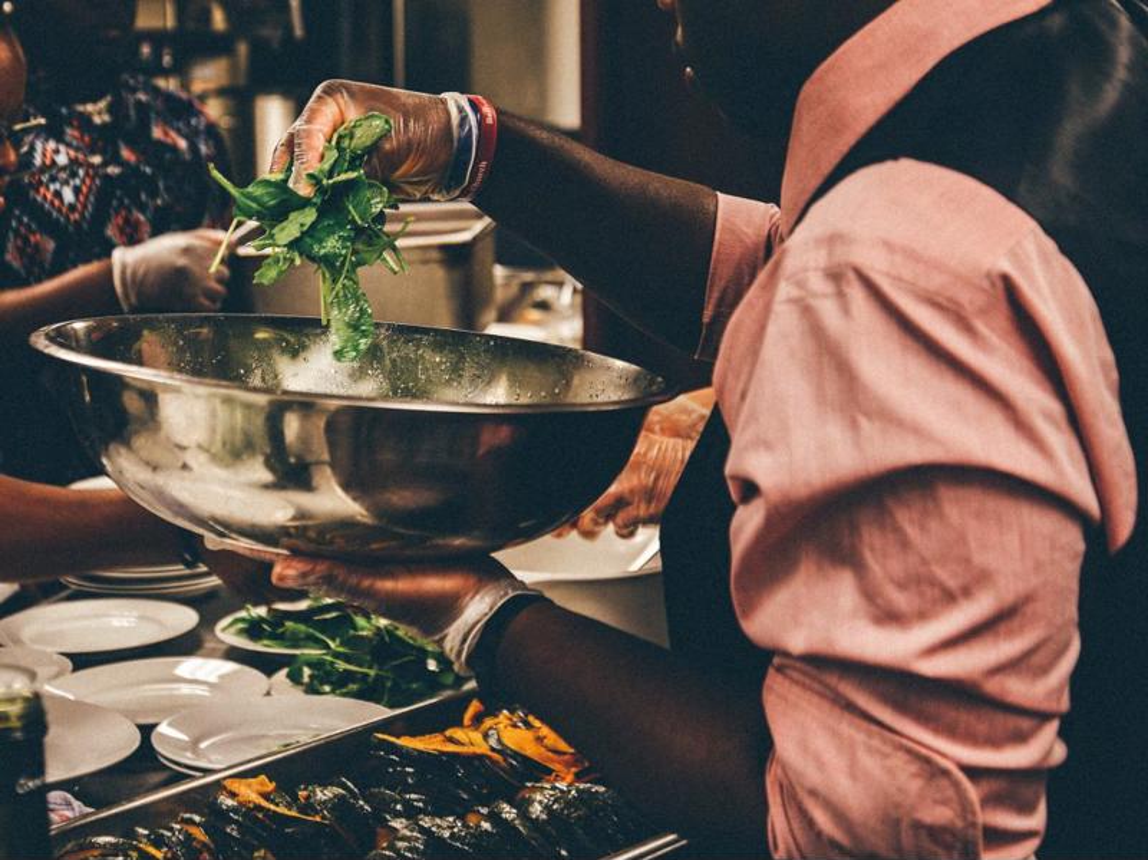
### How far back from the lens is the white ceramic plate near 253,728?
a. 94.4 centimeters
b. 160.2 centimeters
b. 160.2 centimeters

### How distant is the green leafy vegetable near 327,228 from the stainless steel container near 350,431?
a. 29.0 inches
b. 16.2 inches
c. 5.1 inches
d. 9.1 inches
d. 9.1 inches

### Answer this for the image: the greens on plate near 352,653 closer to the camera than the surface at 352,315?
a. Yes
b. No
b. No

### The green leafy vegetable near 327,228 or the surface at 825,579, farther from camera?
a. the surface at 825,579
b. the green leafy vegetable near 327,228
b. the green leafy vegetable near 327,228

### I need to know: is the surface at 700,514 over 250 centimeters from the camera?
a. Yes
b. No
b. No

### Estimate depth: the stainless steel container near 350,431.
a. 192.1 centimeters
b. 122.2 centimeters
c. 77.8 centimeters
b. 122.2 centimeters

